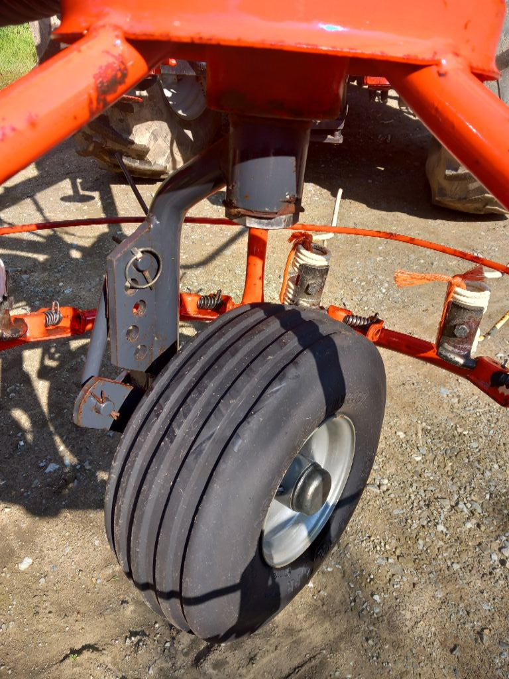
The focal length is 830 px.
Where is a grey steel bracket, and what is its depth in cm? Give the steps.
Pixel: (157, 267)
Edge pixels: (120, 365), (224, 139)
Size in pixels = √((224 - 120)² + (365 - 139)²) = 249 px
Actual size ≈ 32.9 cm
Distance from the camera = focal length × actual size / size in pixels = 830 × 32.9 / 249 = 109.7 cm
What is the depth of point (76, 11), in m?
0.82
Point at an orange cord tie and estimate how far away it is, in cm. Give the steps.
Pixel: (441, 278)
Edge pixels: (395, 284), (483, 278)
Size in pixels = √((483 - 395)² + (284 - 278)²) = 88 px
Actual size ≈ 14.6 cm
Distance from the camera = focal length × actual size / size in pixels = 830 × 14.6 / 88 = 137.7 cm
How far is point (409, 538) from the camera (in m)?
1.40
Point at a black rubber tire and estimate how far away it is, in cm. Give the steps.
Pixel: (236, 461)
Edge pixels: (158, 611), (315, 312)
Size in pixels = √((315 - 158)² + (611 - 312)²) = 338 px
Actual size ≈ 41.3 cm
Distance from the camera = focal length × actual size / size in pixels = 830 × 41.3 / 338 = 101.4 cm
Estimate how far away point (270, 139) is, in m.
1.00
